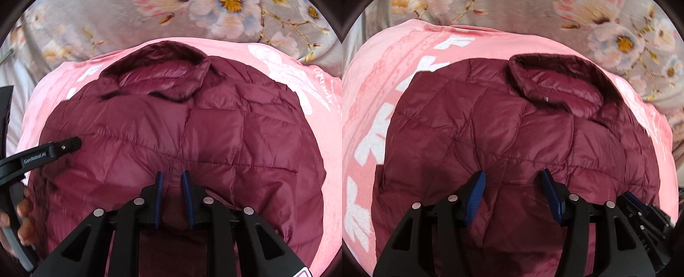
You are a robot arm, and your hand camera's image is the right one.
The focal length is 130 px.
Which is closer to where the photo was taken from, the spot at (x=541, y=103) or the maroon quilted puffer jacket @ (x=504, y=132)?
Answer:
the maroon quilted puffer jacket @ (x=504, y=132)
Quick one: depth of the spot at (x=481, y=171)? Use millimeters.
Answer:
approximately 108 mm
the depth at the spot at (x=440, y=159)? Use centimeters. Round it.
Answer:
approximately 12 cm
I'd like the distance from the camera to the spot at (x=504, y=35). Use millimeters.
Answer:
approximately 292 mm
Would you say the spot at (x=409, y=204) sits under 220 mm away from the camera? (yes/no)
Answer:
yes
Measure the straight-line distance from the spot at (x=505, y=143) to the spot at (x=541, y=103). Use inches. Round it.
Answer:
approximately 3 in
